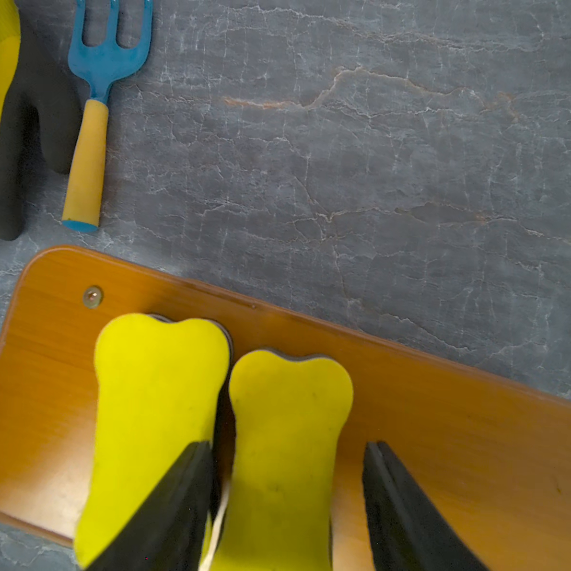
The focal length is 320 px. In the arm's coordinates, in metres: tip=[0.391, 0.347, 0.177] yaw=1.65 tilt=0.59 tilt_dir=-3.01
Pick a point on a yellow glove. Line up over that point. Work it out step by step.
Yellow glove: at (2, 76)
Going straight down, the gripper lands at: (285, 464)
Gap right in the image ≈ -0.231 m
Gap up in the image ≈ 0.216 m
Image right, in the arm's axes = (cos(yaw), sin(yaw)) = (cos(1.65), sin(1.65)) = (-0.079, 0.997)
Image up, in the arm's axes = (-sin(yaw), cos(yaw)) = (-0.997, -0.079)
Move = gap right × image right + gap up × image up = -0.231 × (-0.079, 0.997) + 0.216 × (-0.997, -0.079) = (-0.197, -0.247) m
Goal = tip + move = (0.391, 0.347) + (-0.197, -0.247) = (0.194, 0.100) m
Distance to move = √((-0.197)² + (-0.247)²) = 0.316 m
Lined up before moving (within 0.02 m)? 0.316 ≥ 0.02, so no
